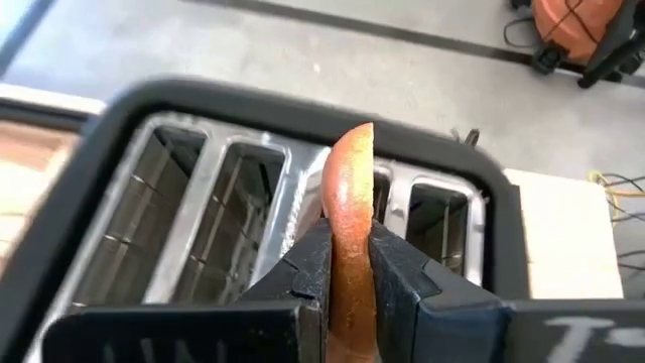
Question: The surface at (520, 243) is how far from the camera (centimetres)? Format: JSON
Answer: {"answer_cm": 16.1}

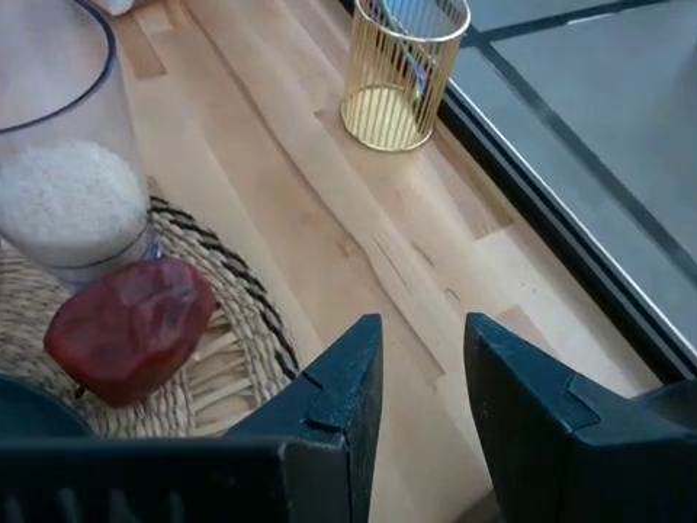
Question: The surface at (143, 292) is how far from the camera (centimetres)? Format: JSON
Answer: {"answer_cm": 23.5}

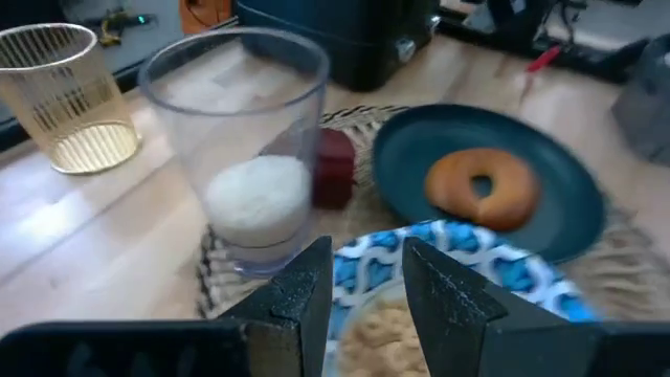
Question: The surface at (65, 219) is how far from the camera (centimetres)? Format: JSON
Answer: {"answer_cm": 27.5}

